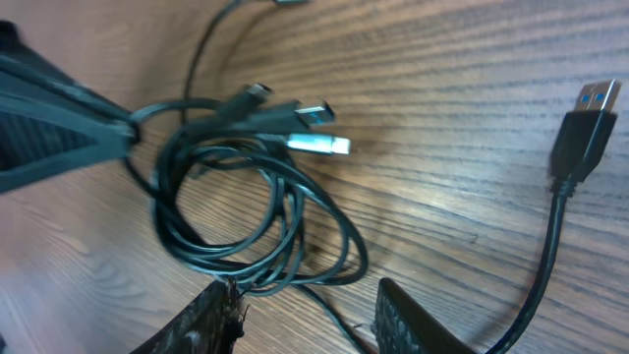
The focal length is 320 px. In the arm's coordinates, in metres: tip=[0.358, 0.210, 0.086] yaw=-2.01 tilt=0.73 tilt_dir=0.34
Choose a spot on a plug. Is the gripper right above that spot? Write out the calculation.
Plug: at (588, 123)
Spot straight below the gripper: (406, 249)
Error right in the picture ~ 0.077 m
Error up in the picture ~ 0.058 m
Picture right, in the arm's axes = (cos(yaw), sin(yaw)) = (cos(-2.01), sin(-2.01)) = (-0.425, -0.905)
Picture up, in the arm's axes = (-sin(yaw), cos(yaw)) = (0.905, -0.425)
Move = error right * picture right + error up * picture up = 0.077 * (-0.425, -0.905) + 0.058 * (0.905, -0.425) = (0.020, -0.094) m
Target = tip + move = (0.358, 0.210) + (0.020, -0.094) = (0.378, 0.116) m
Length of the move = sqrt(0.020**2 + (-0.094)**2) = 0.096 m
Lined up (within 0.02 m)? 0.096 >= 0.02, so no
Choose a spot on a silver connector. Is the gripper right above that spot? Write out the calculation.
Silver connector: at (311, 143)
Spot straight below the gripper: (406, 249)
Error right in the picture ~ -0.026 m
Error up in the picture ~ 0.053 m
Picture right, in the arm's axes = (cos(yaw), sin(yaw)) = (cos(-2.01), sin(-2.01)) = (-0.425, -0.905)
Picture up, in the arm's axes = (-sin(yaw), cos(yaw)) = (0.905, -0.425)
Move = error right * picture right + error up * picture up = -0.026 * (-0.425, -0.905) + 0.053 * (0.905, -0.425) = (0.059, 0.001) m
Target = tip + move = (0.358, 0.210) + (0.059, 0.001) = (0.417, 0.211) m
Length of the move = sqrt(0.059**2 + 0.001**2) = 0.059 m
Lined up (within 0.02 m)? 0.059 >= 0.02, so no
